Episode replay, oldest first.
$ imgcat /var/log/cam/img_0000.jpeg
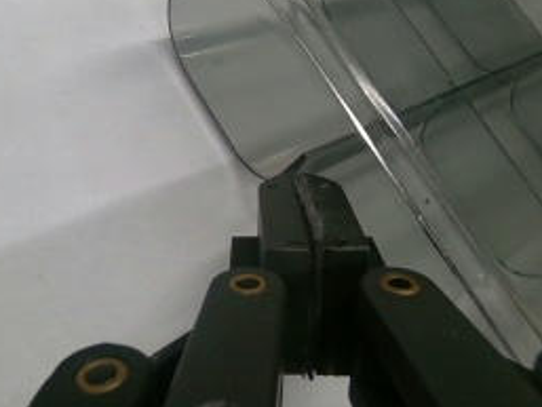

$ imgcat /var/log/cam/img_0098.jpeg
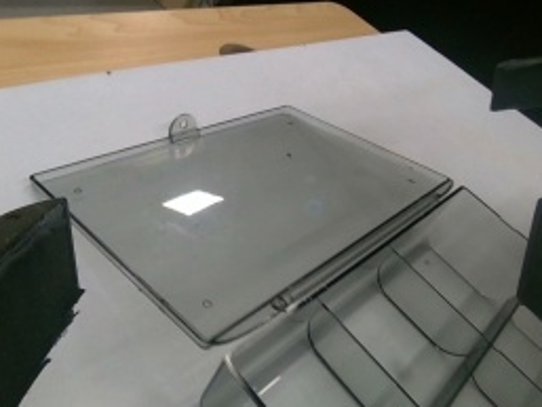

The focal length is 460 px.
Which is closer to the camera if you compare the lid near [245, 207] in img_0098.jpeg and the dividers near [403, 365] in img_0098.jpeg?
the dividers
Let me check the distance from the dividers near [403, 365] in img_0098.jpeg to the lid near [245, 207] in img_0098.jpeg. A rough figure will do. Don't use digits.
four inches
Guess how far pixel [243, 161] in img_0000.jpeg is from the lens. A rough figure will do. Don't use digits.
five inches
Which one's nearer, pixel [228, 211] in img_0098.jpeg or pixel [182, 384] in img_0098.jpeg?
pixel [182, 384] in img_0098.jpeg
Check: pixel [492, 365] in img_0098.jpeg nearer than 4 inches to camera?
no
